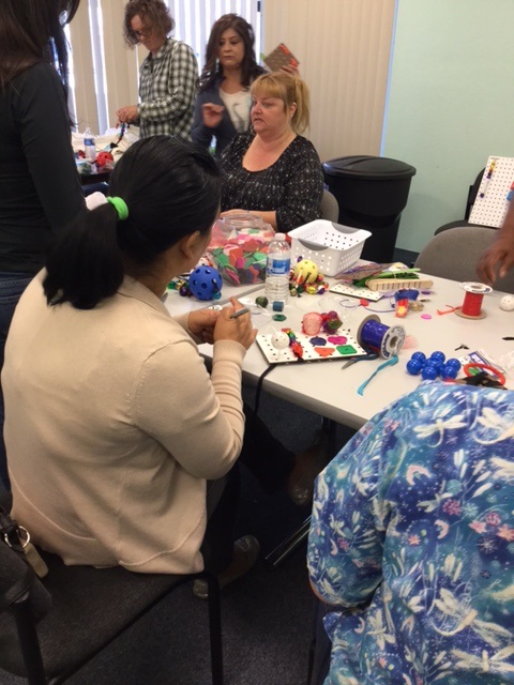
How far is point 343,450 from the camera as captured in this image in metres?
0.72

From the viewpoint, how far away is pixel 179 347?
87 cm

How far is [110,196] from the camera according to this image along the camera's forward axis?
0.94 meters

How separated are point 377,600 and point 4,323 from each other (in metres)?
1.26

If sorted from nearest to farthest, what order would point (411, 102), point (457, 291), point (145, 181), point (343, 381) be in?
point (145, 181)
point (343, 381)
point (457, 291)
point (411, 102)

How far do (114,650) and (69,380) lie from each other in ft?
3.11

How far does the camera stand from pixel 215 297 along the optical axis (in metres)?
1.66

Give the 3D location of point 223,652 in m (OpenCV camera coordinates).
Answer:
(-0.09, 0.81, 1.45)

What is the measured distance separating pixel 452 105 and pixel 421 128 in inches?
9.6

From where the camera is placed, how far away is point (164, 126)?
10.7 feet

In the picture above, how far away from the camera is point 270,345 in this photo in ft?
4.51

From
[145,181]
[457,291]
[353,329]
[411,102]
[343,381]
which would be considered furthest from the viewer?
[411,102]

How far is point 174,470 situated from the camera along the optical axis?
3.27 ft

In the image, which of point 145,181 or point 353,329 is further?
point 353,329

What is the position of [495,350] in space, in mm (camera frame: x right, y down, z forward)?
(587, 20, 1377)

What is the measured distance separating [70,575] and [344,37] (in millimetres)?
3829

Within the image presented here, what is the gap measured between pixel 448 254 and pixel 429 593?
63.4 inches

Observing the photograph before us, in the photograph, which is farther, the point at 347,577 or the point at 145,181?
the point at 145,181

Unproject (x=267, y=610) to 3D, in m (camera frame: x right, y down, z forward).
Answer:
(0.03, 0.75, 1.56)

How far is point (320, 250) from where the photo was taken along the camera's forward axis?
1.85 metres

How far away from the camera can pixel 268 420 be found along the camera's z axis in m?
2.38

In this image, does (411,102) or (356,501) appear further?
(411,102)

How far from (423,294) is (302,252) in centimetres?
42
